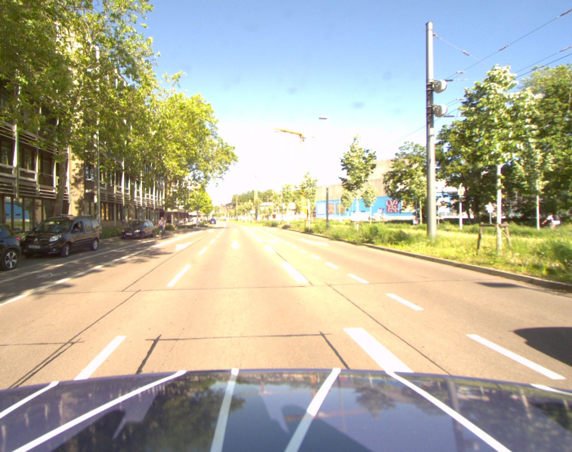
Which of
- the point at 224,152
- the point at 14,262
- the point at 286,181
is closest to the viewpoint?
the point at 14,262

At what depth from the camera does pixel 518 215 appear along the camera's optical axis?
47.9 m

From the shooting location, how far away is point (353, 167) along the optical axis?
18.9 meters

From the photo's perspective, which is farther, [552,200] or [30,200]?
[552,200]

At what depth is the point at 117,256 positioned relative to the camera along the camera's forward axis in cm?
1273

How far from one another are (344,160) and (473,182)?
33563 mm

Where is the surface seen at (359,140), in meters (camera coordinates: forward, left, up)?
(19.14, -4.23, 5.18)

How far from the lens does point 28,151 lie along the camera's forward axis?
2196 cm

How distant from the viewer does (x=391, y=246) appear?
13.9 metres

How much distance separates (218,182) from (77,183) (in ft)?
55.3

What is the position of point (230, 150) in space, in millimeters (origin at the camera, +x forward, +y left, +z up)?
(36670, 7180, 9357)

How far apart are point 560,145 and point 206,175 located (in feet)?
122

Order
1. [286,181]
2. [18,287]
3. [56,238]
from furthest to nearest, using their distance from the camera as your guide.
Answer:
[286,181]
[56,238]
[18,287]

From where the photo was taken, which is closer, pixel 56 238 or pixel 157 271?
pixel 157 271

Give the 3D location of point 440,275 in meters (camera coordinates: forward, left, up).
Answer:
(8.75, -3.92, -1.29)

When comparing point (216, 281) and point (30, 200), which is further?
point (30, 200)

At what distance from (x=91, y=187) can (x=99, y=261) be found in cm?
2101

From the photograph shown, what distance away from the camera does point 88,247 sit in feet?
44.0

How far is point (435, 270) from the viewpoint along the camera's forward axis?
9390 millimetres

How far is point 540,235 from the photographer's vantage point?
62.2 ft

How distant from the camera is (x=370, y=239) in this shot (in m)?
15.4

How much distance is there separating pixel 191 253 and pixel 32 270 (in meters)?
6.31

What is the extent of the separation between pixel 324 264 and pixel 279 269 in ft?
5.69
